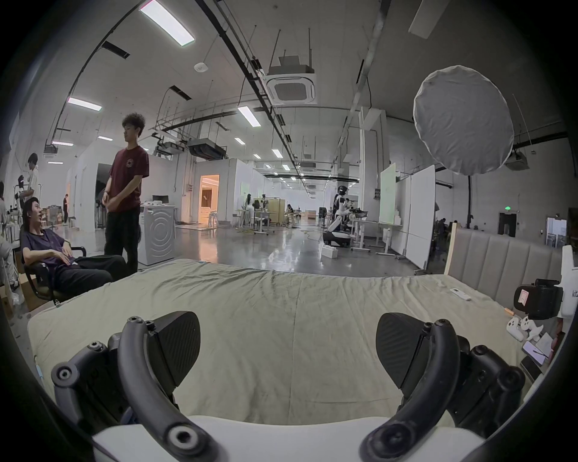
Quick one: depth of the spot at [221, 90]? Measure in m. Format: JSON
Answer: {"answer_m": 4.049}
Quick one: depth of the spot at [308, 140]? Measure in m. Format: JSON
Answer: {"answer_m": 7.293}
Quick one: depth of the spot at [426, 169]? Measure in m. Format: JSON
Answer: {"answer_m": 2.234}
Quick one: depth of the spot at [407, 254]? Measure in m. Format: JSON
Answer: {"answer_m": 2.958}
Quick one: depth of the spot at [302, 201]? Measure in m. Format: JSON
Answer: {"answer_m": 7.640}
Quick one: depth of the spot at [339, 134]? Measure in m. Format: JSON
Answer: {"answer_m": 6.504}
